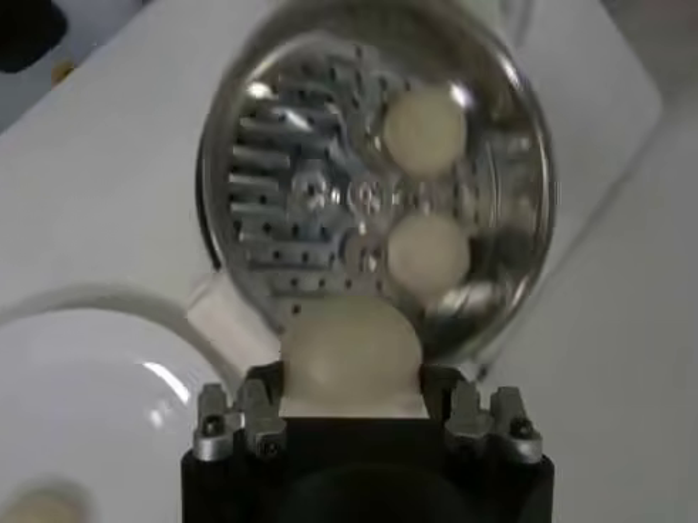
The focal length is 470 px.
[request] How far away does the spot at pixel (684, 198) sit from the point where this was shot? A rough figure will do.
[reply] 0.61 metres
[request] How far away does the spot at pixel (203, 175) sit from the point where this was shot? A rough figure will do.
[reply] 0.36 metres
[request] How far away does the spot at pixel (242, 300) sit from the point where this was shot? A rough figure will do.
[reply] 0.32 metres
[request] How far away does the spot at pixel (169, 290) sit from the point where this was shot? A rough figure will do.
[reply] 0.49 metres
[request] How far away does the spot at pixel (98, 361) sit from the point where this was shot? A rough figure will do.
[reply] 0.46 metres
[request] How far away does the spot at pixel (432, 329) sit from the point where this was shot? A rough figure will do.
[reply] 0.39 metres
